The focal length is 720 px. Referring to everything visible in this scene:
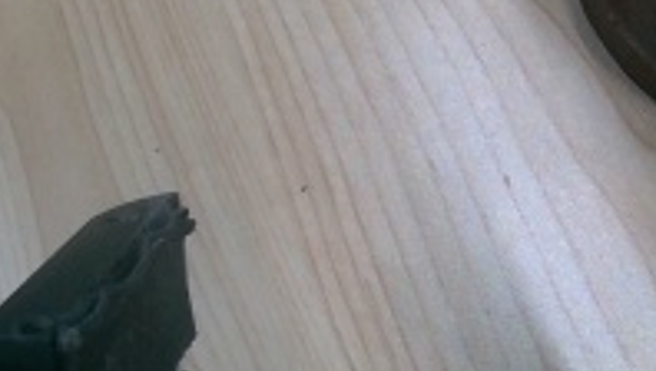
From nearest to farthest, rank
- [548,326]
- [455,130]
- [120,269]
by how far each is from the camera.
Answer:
[120,269], [548,326], [455,130]

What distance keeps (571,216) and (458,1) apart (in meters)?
0.064

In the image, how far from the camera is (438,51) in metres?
0.179

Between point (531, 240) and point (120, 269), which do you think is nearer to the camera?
point (120, 269)

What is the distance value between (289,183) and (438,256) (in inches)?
1.54

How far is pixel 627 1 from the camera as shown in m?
0.165

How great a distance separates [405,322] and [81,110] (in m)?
0.098

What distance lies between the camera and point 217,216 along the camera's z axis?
17.0 cm

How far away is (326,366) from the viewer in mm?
153

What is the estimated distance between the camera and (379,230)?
163 mm

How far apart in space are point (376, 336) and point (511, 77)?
71 millimetres

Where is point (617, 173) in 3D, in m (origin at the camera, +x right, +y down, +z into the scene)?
(0.066, -0.003, 0.160)

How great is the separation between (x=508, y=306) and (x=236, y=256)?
62mm

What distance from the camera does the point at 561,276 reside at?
0.153 m

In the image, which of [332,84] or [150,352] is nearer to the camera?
[150,352]

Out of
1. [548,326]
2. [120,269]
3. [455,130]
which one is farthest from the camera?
[455,130]

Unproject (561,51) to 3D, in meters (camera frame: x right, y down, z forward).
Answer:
(0.058, -0.033, 0.174)

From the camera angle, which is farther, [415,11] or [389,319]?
[415,11]

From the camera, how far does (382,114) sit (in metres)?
0.175

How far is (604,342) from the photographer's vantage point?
0.146 metres

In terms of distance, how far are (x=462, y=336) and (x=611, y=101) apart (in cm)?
6.7

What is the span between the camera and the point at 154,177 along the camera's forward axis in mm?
177

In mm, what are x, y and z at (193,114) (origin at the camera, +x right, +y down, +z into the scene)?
(-33, -18, 182)
